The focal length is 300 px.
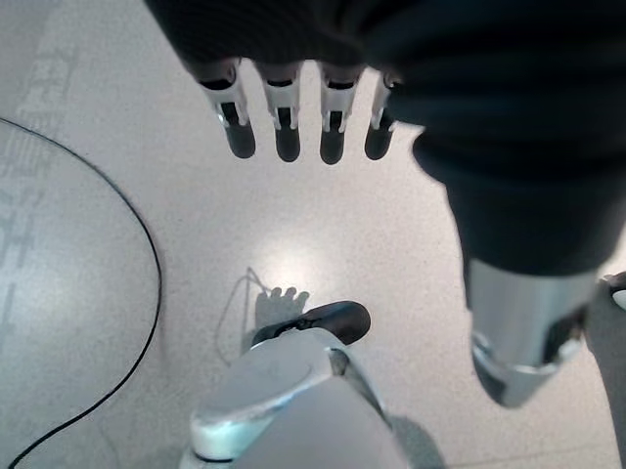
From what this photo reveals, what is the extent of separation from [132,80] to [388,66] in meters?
0.655

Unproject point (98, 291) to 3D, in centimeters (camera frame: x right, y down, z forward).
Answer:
(-32.5, 5.9, 45.1)

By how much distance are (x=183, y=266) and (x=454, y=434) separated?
47.9 cm

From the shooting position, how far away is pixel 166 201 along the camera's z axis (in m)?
0.495

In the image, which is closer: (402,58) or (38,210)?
(402,58)

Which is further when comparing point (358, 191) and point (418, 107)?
point (358, 191)

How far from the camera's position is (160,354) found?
0.445 m

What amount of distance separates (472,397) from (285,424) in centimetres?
42.4

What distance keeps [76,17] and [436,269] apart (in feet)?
2.615

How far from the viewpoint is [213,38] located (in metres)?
0.064

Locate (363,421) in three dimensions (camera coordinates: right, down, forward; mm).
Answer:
(21, 85, 153)

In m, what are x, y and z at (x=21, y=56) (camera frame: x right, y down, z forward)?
(-0.526, -0.344, 0.529)

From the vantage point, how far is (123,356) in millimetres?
437

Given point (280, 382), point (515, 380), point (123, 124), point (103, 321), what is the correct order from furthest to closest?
1. point (123, 124)
2. point (103, 321)
3. point (280, 382)
4. point (515, 380)

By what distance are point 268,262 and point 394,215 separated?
0.229 meters

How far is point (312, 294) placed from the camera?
486 millimetres

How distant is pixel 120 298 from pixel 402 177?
1.617ft

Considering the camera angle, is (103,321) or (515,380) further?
(103,321)

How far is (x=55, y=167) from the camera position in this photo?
18.96 inches

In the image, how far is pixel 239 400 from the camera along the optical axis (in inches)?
6.93

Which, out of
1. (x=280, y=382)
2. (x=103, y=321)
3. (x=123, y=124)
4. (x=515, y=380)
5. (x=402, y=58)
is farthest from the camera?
(x=123, y=124)

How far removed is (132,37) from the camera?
563 mm

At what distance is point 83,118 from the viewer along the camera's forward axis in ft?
1.679
